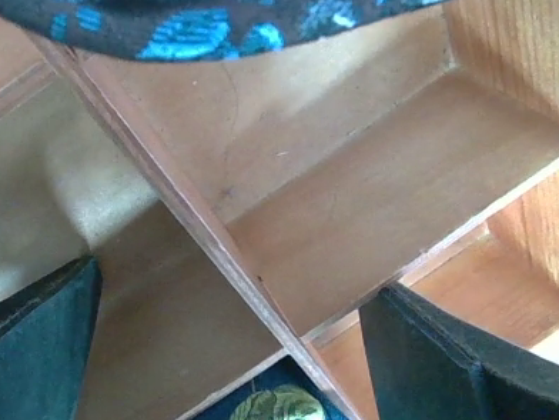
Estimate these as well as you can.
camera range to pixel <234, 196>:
155 mm
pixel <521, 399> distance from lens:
71 mm
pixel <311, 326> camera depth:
130 mm
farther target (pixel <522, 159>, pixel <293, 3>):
Pixel <522, 159>
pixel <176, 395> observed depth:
130 mm
